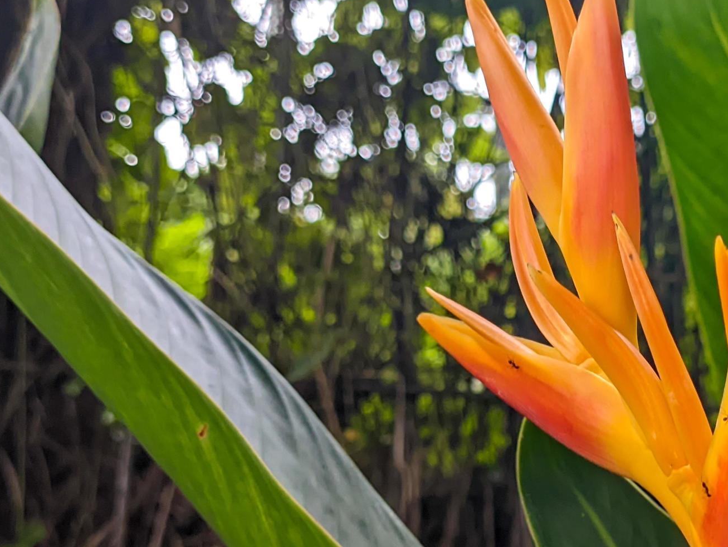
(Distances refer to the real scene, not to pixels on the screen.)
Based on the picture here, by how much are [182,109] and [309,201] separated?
5.6 inches

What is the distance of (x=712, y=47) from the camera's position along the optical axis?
266mm

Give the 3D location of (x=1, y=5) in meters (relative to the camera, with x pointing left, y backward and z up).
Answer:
(0.31, -0.77, 0.23)

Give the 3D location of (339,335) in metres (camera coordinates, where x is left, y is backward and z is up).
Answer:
(0.02, -0.67, -0.06)

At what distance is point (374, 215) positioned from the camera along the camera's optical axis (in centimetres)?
69

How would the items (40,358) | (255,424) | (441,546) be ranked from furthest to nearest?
1. (40,358)
2. (441,546)
3. (255,424)

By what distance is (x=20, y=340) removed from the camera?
0.73 m

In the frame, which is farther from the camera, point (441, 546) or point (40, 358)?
point (40, 358)

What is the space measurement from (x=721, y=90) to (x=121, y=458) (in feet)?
1.95

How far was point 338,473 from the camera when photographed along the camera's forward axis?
0.26 metres

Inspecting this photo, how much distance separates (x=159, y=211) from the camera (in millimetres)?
716

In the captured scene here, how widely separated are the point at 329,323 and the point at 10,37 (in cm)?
39

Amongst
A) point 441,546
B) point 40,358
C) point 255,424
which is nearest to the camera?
point 255,424

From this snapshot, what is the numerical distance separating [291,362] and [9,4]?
0.41 meters

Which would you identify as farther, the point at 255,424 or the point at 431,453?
the point at 431,453

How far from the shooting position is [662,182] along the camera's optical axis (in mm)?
623

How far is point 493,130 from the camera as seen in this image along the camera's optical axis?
67cm

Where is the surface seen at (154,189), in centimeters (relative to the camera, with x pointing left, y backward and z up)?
(18, -72, 7)

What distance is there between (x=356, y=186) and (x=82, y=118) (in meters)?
0.26

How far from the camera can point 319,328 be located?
67cm

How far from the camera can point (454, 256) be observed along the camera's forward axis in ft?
2.18

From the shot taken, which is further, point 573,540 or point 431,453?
point 431,453

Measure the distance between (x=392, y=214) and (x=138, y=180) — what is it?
232 millimetres
